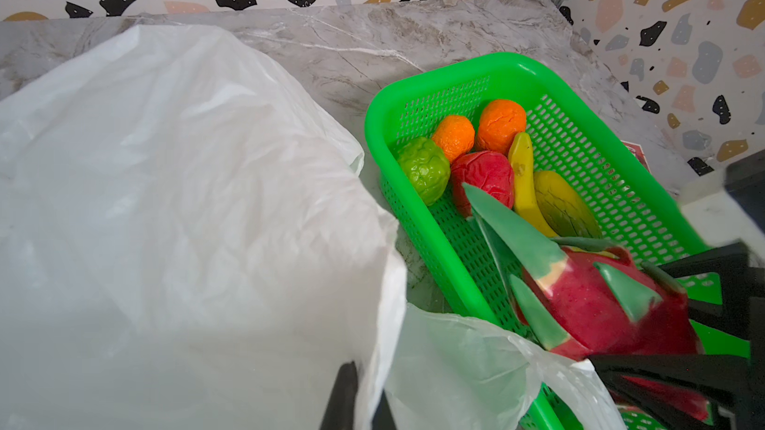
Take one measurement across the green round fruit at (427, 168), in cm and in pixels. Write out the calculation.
Actual size ≈ 6.4 cm
Edges: (409, 140), (443, 192)
Size in the image = √((443 − 409)² + (192 − 140)²) = 62 px
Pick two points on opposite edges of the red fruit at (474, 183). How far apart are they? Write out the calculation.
Actual size ≈ 6.4 cm
Edges: (453, 189), (513, 175)
Size in the image = √((513 − 453)² + (189 − 175)²) = 62 px
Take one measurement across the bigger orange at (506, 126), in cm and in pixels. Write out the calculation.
Actual size ≈ 5.1 cm
Edges: (479, 122), (523, 130)
Size in the image = √((523 − 479)² + (130 − 122)²) = 45 px
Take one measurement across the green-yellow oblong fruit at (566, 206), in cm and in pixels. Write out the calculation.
Actual size ≈ 4.5 cm
Edges: (546, 220), (580, 197)
Size in the image = √((580 − 546)² + (220 − 197)²) = 41 px
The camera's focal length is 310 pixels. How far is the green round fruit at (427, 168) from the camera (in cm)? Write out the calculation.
Depth = focal length × actual size ÷ size in the image = 310 × 6.4 ÷ 62 = 32.0 cm
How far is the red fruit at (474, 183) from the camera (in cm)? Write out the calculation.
Depth = focal length × actual size ÷ size in the image = 310 × 6.4 ÷ 62 = 32.0 cm
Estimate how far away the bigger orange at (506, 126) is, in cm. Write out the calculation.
Depth = focal length × actual size ÷ size in the image = 310 × 5.1 ÷ 45 = 35.1 cm
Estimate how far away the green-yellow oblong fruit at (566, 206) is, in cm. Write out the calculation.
Depth = focal length × actual size ÷ size in the image = 310 × 4.5 ÷ 41 = 34.0 cm
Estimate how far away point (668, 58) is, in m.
0.562
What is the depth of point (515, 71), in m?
0.379
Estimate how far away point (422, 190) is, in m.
0.324
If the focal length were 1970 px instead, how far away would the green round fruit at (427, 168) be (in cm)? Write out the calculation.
Depth = focal length × actual size ÷ size in the image = 1970 × 6.4 ÷ 62 = 203.4 cm
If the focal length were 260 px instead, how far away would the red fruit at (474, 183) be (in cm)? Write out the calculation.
Depth = focal length × actual size ÷ size in the image = 260 × 6.4 ÷ 62 = 26.8 cm
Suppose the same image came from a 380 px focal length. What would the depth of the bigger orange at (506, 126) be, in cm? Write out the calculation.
Depth = focal length × actual size ÷ size in the image = 380 × 5.1 ÷ 45 = 43.1 cm
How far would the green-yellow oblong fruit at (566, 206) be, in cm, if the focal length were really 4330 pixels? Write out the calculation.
Depth = focal length × actual size ÷ size in the image = 4330 × 4.5 ÷ 41 = 475.2 cm
